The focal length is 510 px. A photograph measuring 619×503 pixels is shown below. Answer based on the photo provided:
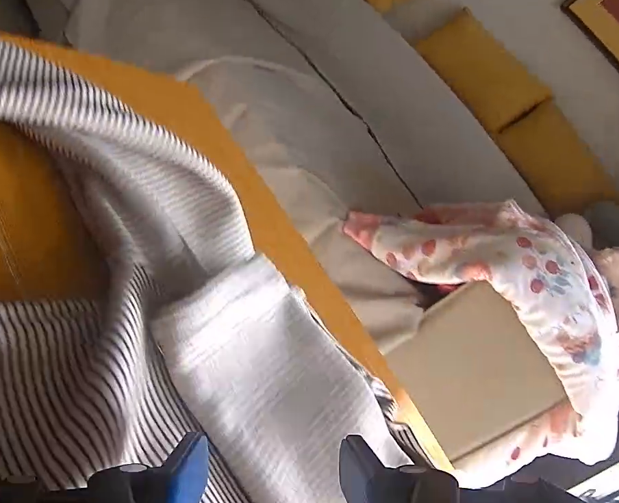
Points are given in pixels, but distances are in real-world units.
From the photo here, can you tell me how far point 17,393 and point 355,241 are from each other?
0.696m

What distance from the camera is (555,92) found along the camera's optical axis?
1419 mm

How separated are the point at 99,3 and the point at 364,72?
793 mm

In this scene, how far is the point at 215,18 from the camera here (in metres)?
1.105

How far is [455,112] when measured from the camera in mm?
1421

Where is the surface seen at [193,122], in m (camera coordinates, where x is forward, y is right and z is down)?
(0.406, -0.093, -0.109)

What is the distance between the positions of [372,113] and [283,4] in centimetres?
52.1

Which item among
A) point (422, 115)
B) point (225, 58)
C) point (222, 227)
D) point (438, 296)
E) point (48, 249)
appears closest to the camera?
point (48, 249)

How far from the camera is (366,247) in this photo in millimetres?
803

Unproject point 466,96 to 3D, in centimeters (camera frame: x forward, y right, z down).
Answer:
(145.9, 47.6, -47.9)

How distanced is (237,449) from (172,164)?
0.151 meters

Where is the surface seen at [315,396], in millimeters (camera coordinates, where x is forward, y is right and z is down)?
(231, 3, 67)

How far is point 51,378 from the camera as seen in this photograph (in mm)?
152

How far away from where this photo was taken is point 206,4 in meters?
1.152

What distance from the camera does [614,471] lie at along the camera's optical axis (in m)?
1.237

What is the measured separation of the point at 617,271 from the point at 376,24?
109.6cm

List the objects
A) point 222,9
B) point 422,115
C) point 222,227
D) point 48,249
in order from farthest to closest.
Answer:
point 422,115, point 222,9, point 222,227, point 48,249

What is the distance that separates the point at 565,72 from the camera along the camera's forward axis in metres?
1.405

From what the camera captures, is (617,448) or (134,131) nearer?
(134,131)

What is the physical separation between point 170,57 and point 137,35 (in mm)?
133

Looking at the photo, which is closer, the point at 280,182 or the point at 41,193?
the point at 41,193

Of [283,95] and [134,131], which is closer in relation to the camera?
[134,131]

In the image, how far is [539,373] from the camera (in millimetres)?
686
